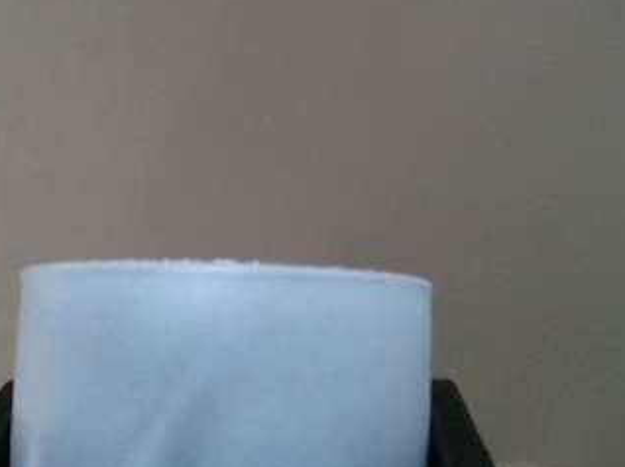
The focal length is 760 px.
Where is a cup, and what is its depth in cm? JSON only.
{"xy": [223, 426], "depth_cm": 10.0}
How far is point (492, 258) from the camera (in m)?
0.564
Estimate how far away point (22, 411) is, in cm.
12.0
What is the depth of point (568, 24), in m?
0.520
